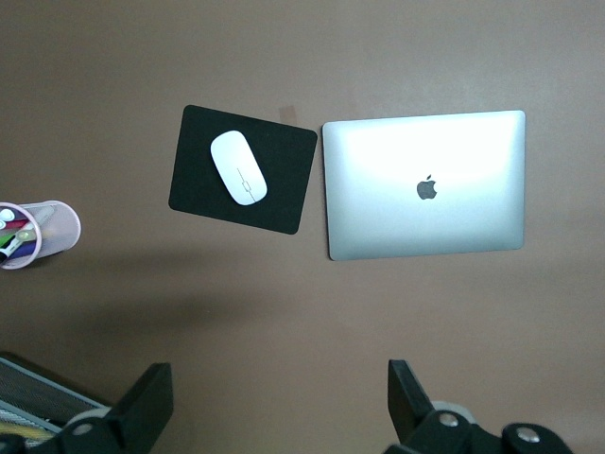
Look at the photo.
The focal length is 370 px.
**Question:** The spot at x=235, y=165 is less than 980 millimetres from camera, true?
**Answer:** yes

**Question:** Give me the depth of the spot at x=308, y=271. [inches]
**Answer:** I'd estimate 22.9 inches.

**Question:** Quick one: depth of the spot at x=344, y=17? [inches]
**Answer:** It's 20.8 inches away.

